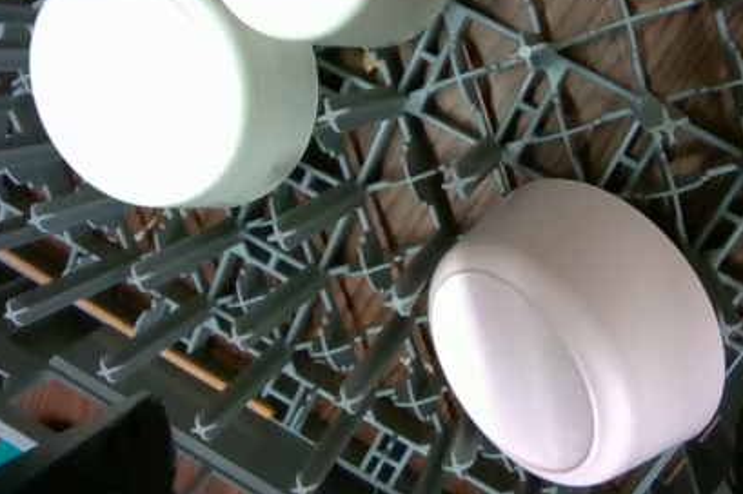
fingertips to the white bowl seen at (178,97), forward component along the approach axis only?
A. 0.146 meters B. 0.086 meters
A.

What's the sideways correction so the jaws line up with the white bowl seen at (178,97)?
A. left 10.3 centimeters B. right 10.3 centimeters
A.

